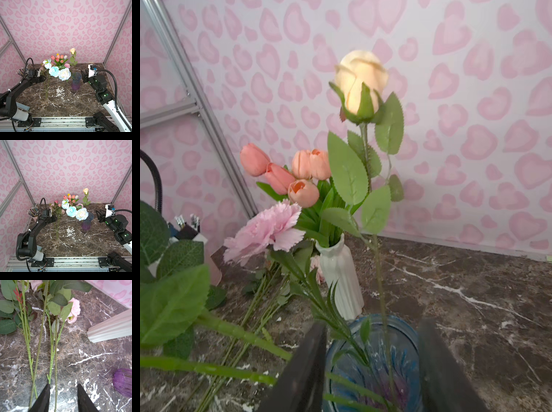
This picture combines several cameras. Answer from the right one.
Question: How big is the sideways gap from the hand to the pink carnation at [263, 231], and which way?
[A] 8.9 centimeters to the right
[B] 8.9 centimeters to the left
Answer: [B] 8.9 centimeters to the left

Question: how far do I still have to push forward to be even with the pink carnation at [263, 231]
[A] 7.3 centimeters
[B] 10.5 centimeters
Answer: [B] 10.5 centimeters

